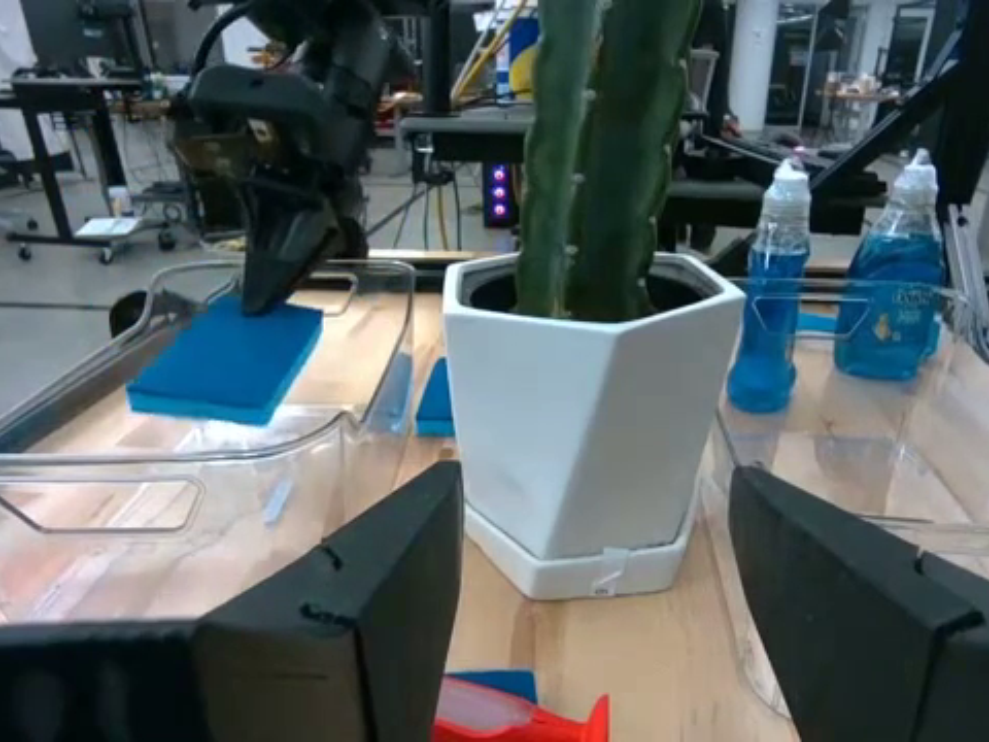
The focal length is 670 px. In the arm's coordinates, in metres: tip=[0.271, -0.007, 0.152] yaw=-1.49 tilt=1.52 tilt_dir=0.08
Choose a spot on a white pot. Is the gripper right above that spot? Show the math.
White pot: pixel (588, 413)
Spot straight below the gripper: below the picture
Error right in the picture: about 0.009 m
Error up in the picture: about 0.154 m
Picture right, in the arm's axes = (cos(yaw), sin(yaw)) = (cos(-1.49), sin(-1.49)) = (0.081, -0.997)
Picture up, in the arm's axes = (-sin(yaw), cos(yaw)) = (0.997, 0.081)
Move = error right * picture right + error up * picture up = 0.009 * (0.081, -0.997) + 0.154 * (0.997, 0.081) = (0.154, 0.004) m
Goal = tip + move = (0.271, -0.007) + (0.154, 0.004) = (0.425, -0.003) m
Length of the move = sqrt(0.154^2 + 0.004^2) = 0.154 m
Lined up (within 0.02 m)? 0.154 >= 0.02, so no
